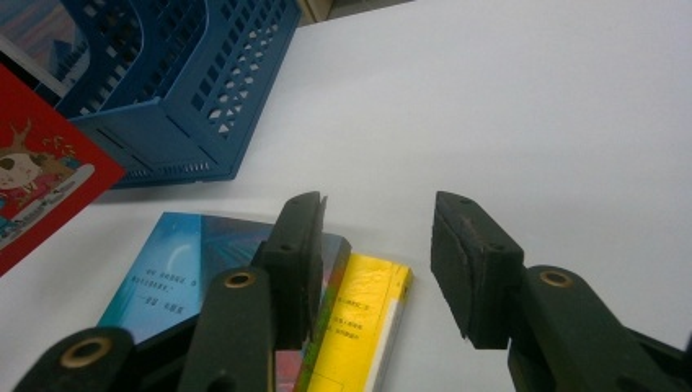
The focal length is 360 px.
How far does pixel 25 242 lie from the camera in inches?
9.33

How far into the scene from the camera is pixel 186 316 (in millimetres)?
214

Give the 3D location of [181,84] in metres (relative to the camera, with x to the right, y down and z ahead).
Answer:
(-0.126, -0.088, 0.272)

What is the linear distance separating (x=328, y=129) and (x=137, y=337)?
8.22 inches

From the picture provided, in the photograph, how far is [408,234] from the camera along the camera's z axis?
0.757ft

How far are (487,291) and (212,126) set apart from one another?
0.281 m

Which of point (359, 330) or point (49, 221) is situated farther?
point (49, 221)

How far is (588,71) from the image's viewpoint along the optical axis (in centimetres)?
25.0

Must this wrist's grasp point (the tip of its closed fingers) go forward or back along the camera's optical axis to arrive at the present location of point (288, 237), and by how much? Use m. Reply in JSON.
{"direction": "back", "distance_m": 0.033}

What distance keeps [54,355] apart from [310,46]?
39.6 centimetres

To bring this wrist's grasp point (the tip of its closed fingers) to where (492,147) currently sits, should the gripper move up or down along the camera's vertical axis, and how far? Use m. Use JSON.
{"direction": "up", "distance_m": 0.043}

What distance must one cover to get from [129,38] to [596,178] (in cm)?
47.7

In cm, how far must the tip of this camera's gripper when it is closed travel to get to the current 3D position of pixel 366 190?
15.1

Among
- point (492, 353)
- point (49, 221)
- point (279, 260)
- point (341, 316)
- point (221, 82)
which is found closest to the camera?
point (279, 260)

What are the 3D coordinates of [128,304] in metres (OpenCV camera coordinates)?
(-0.149, 0.073, 0.242)

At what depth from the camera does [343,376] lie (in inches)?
7.17

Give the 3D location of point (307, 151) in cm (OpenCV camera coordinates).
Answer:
(-3.2, -4.0, 30.7)

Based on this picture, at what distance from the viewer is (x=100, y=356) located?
53 mm

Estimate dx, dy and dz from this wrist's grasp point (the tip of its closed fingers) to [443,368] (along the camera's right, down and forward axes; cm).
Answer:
(4.2, 8.0, 7.1)

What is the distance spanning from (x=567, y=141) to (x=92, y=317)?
0.386 metres

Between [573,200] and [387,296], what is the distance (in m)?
0.123

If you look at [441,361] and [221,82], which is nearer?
[441,361]

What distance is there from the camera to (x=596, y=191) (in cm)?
20.4

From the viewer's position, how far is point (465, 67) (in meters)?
0.294

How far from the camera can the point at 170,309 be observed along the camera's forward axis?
0.222 metres

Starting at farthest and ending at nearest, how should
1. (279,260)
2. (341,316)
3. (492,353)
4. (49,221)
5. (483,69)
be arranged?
(483,69) > (49,221) > (341,316) > (492,353) > (279,260)

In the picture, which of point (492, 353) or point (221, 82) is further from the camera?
point (221, 82)
